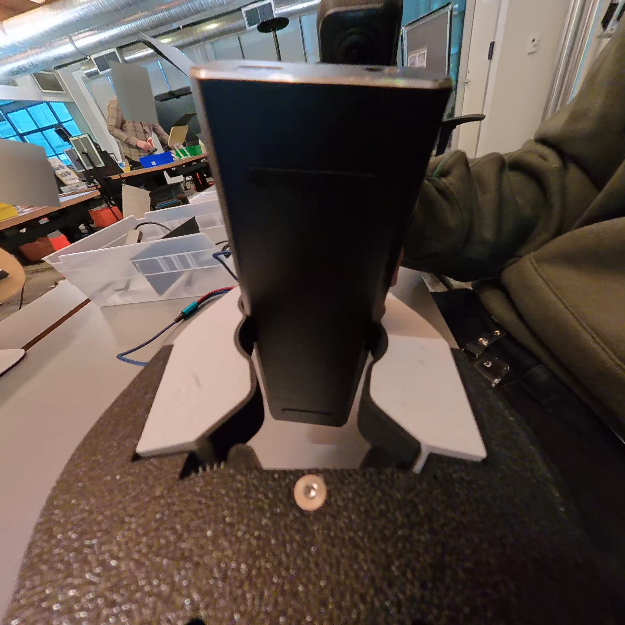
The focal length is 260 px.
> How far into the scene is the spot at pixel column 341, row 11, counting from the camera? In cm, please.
13.5
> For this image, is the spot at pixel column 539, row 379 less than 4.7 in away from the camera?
no
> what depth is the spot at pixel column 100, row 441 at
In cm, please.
6.1
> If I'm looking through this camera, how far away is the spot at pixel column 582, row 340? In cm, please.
17.7
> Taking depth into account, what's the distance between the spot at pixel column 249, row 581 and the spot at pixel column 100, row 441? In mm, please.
47
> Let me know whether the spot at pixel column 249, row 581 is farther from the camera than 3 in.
no
